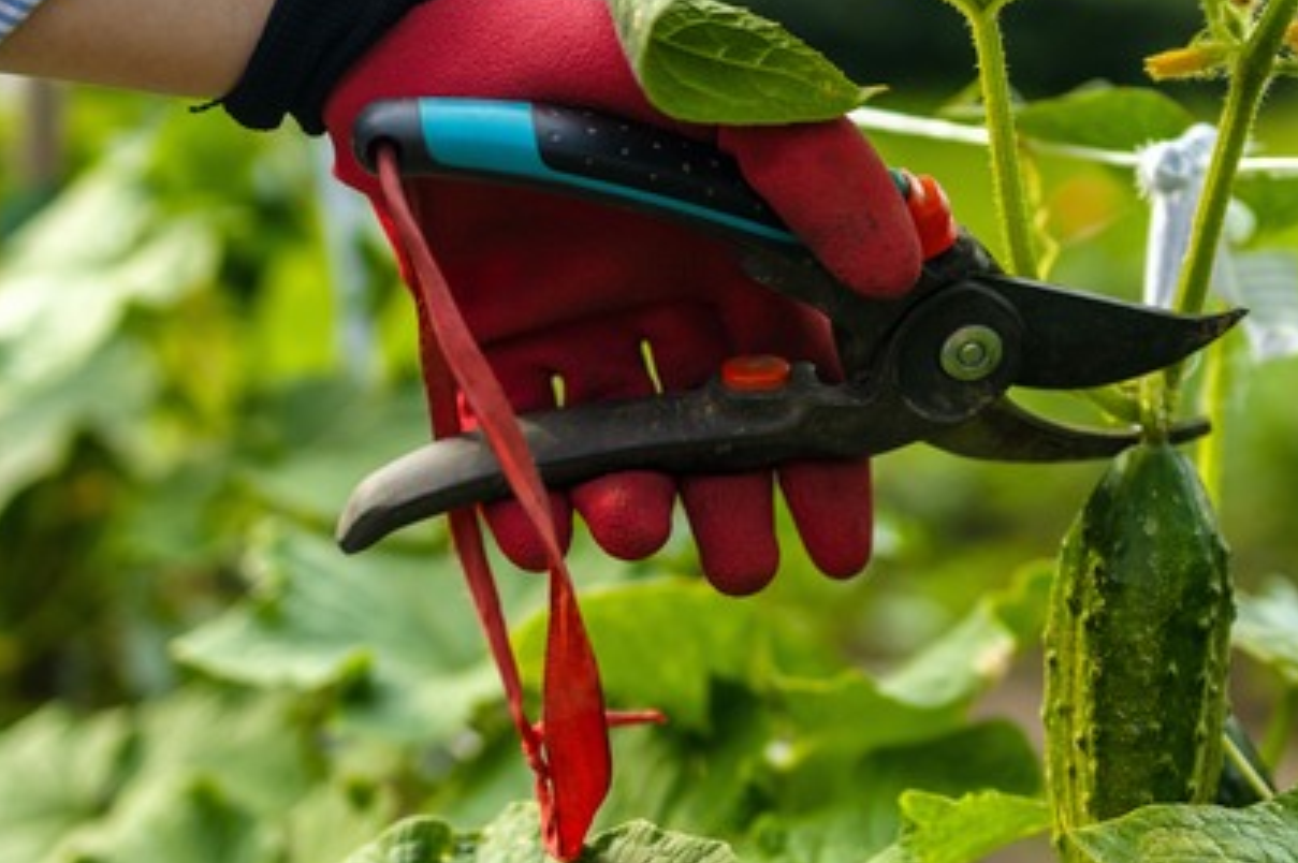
what depth is the red gardening glove at (581, 249) at
A rough figure will do. -> 818 millimeters
Depth estimate for the blue shear handle at (571, 159), please. A rough figure will do. -> 772 millimeters
If you measured straight from the red gardening glove at (581, 249) to the cucumber at (1135, 664) with a ruler, what would you get? A rough figure will do. -> 162 millimeters
So how far is the blue shear handle at (571, 159) from the surface at (1006, 362)? A rough figure will do. -> 110 millimeters
